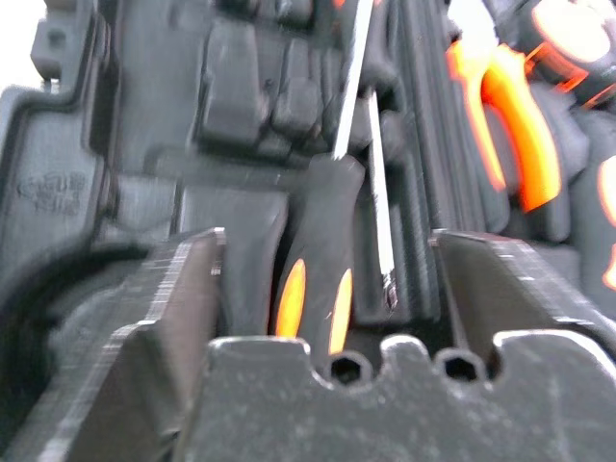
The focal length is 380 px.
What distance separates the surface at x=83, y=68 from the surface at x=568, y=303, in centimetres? I'd say 14.3 centimetres.
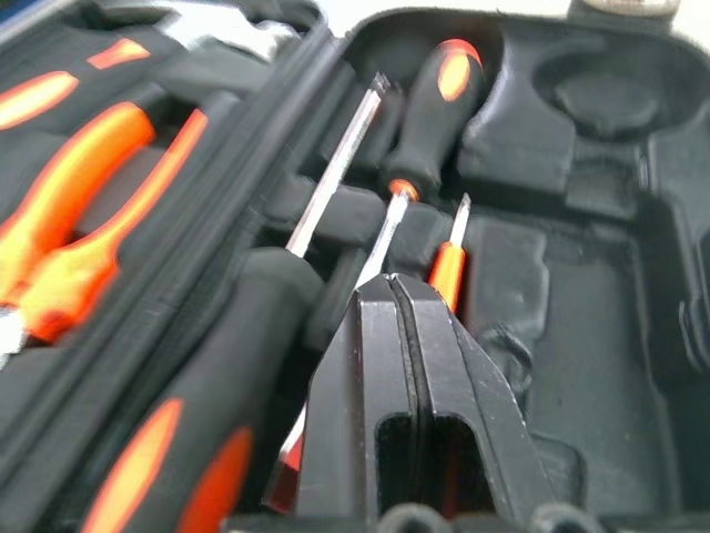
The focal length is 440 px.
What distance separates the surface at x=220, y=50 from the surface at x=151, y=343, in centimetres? I'd say 13.9 centimetres.
